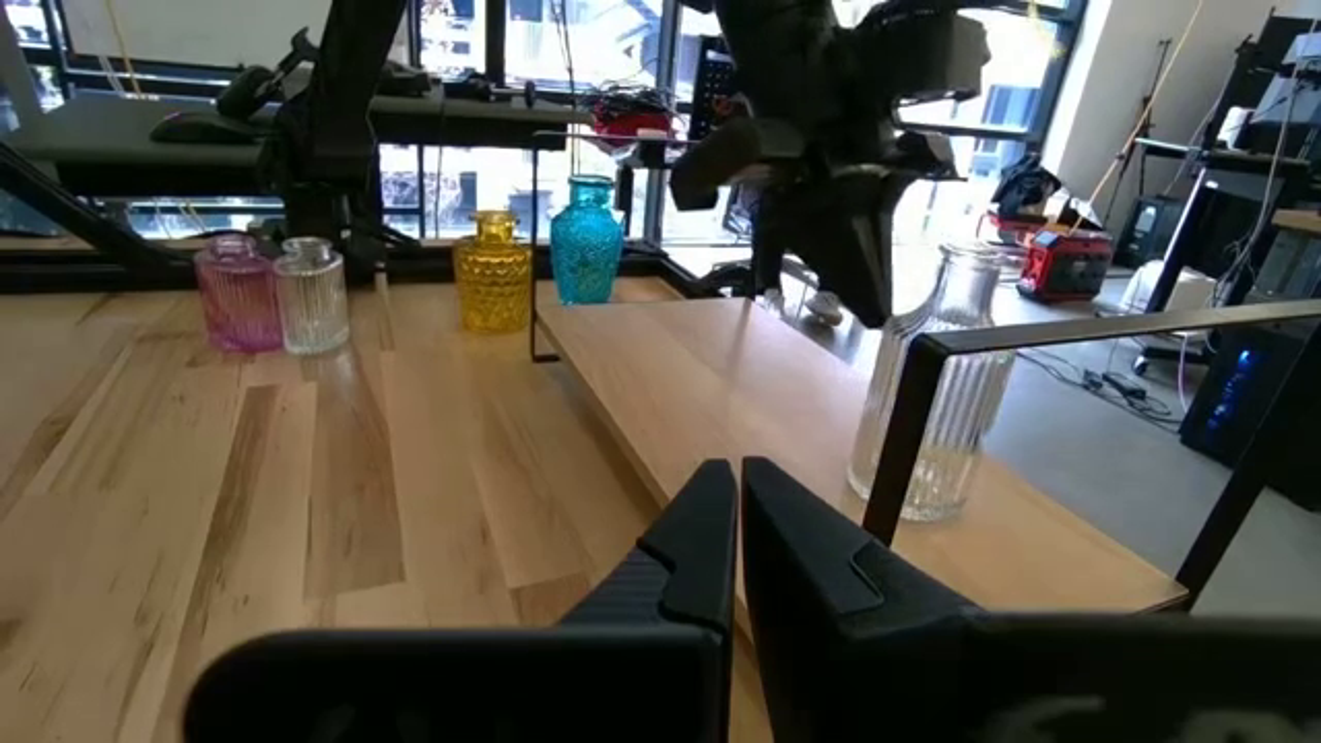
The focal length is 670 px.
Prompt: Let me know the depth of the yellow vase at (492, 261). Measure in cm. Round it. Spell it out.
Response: Fifty-nine centimetres.

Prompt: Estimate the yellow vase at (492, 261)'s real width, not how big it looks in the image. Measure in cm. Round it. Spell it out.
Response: Six centimetres.

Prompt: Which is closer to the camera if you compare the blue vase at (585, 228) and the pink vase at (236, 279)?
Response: The pink vase.

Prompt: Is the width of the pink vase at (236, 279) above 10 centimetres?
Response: Nope.

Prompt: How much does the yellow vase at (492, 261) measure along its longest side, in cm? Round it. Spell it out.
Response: Eleven centimetres.

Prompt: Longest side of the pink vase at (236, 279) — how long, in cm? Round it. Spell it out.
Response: Nine centimetres.

